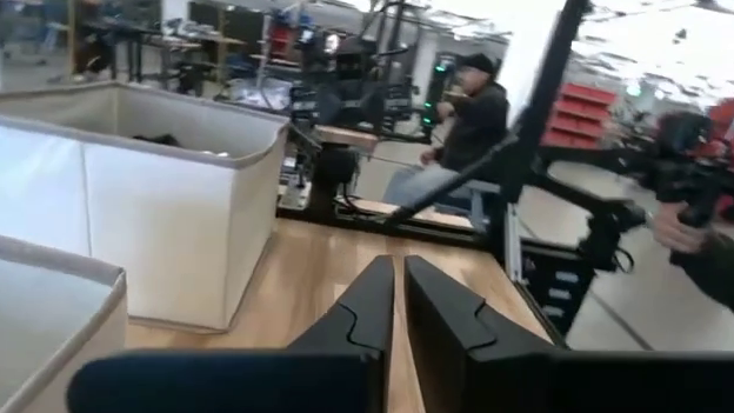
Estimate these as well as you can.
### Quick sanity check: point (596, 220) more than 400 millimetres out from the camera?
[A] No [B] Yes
[B] Yes

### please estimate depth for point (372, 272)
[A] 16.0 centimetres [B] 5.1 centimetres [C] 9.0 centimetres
[C] 9.0 centimetres

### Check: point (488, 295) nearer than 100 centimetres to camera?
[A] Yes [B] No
[A] Yes

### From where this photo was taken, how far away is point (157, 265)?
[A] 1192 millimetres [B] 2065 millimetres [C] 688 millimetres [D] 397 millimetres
[D] 397 millimetres

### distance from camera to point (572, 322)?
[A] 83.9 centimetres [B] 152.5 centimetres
[A] 83.9 centimetres

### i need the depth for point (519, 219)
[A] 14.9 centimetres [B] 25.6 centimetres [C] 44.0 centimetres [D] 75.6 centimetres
[D] 75.6 centimetres

